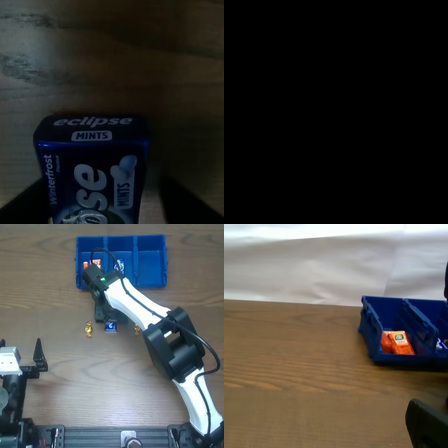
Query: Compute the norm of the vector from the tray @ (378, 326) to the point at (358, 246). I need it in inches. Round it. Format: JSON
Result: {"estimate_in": 11}
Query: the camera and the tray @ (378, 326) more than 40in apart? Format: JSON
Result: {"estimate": false}
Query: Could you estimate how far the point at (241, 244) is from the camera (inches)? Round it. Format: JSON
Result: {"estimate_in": 20}
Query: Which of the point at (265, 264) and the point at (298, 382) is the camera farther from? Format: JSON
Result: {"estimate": "point at (265, 264)"}
